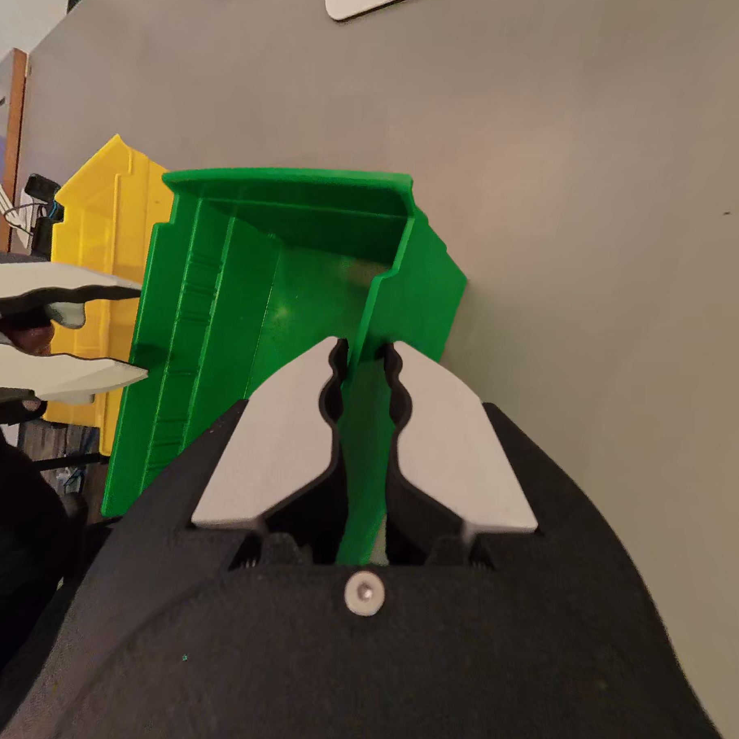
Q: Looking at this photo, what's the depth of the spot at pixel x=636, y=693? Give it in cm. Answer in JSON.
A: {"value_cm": 4.1}
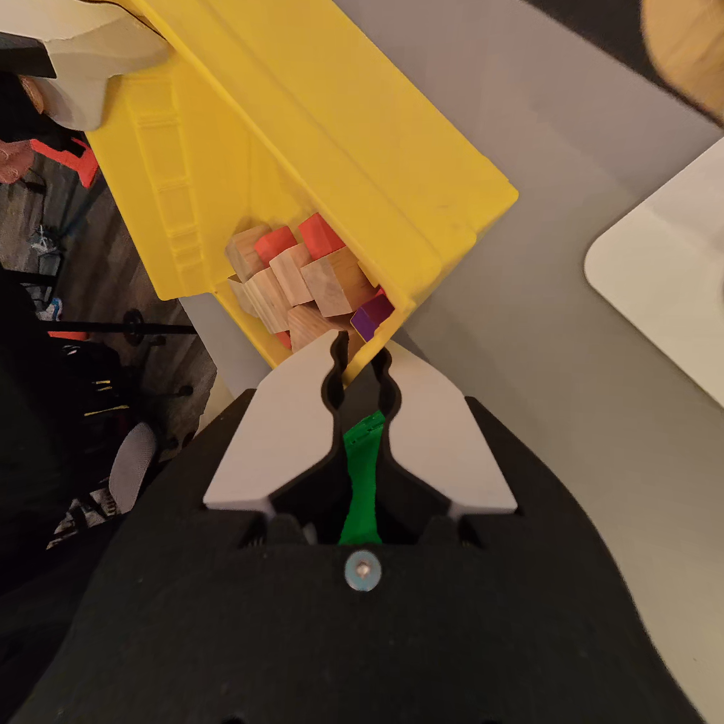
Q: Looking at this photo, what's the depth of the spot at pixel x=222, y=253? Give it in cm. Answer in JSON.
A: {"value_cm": 28.3}
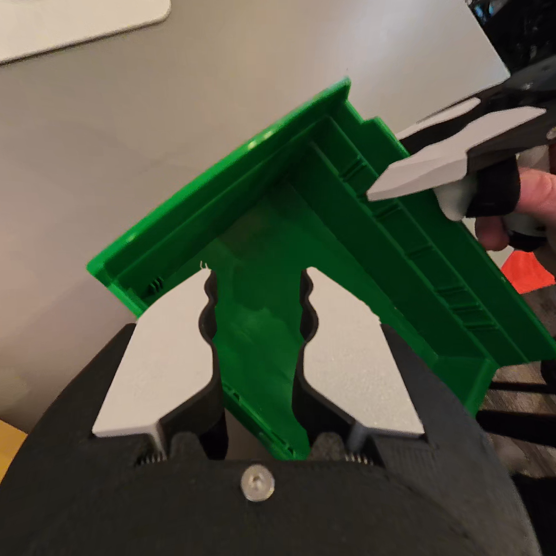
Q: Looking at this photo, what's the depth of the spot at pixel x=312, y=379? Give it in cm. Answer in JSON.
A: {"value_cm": 7.2}
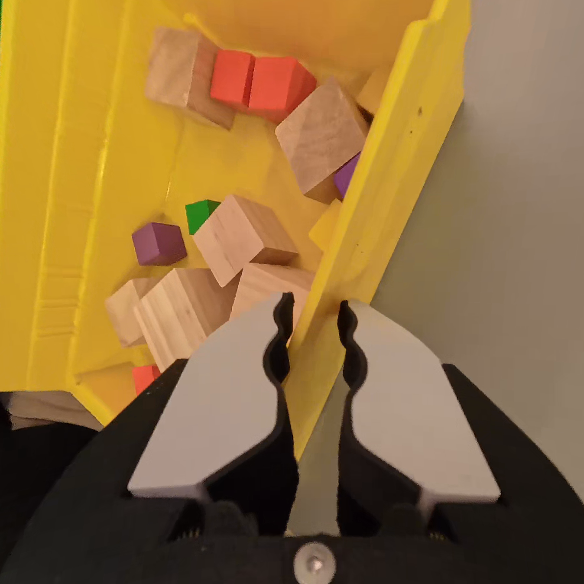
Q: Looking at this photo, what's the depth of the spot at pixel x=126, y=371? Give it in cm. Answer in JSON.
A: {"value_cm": 28.1}
